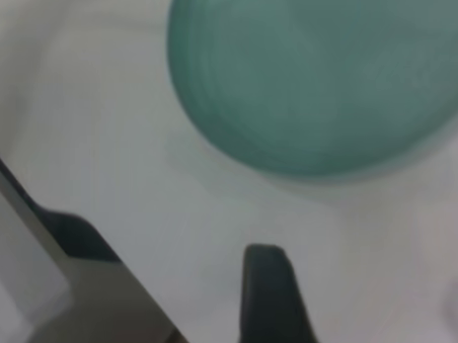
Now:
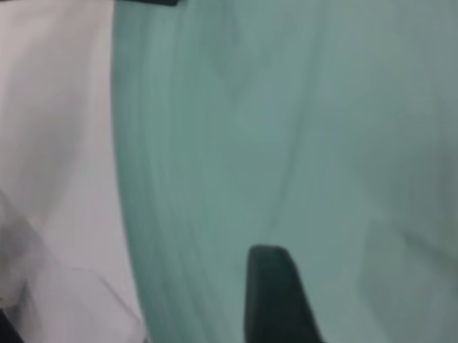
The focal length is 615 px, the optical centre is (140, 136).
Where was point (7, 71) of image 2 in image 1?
[10, 5]
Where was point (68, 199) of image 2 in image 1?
[60, 139]
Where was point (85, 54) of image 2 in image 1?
[116, 1]
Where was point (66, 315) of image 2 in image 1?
out of view
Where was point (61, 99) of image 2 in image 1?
[74, 40]
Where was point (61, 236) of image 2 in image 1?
[41, 174]
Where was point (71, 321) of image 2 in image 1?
out of view
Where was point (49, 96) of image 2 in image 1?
[59, 36]
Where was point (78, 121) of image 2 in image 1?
[91, 64]
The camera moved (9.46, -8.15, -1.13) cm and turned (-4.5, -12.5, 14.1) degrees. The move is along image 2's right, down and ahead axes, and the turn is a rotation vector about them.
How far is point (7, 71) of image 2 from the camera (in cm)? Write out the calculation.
In image 1: (10, 5)
Lens distortion: small
Corrected for the turn = (10, 5) rotated by (4.5, 12.5, -14.1) degrees = (110, -23)
Disparity in x = 110 − 7 = 103 px
Pixels from centre = 110 − 140 = -30 px
Depth = (focal length × move right − pixels from centre × move ahead) ÷ disparity = (615 × 9.46 − (-30) × (-1.13)) ÷ 103 = (5817.9 − 33.9) ÷ 103 = 5784 ÷ 103 = 56.2 cm
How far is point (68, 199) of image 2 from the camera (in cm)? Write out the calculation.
In image 1: (60, 139)
Lens distortion: small
Corrected for the turn = (60, 139) rotated by (4.5, 12.5, -14.1) degrees = (191, 94)
Disparity in x = 191 − 68 = 123 px
Pixels from centre = 191 − 140 = 51 px
Depth = (focal length × move right − pixels from centre × move ahead) ÷ disparity = (615 × 9.46 − 51 × (-1.13)) ÷ 123 = (5817.9 − (-57.63)) ÷ 123 = 5875.53 ÷ 123 = 47.8 cm
